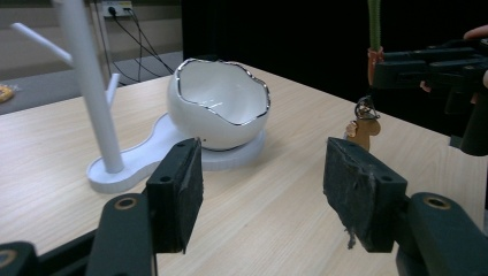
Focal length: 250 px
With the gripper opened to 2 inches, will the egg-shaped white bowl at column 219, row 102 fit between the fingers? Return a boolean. false
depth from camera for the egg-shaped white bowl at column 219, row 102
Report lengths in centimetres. 37.6 centimetres
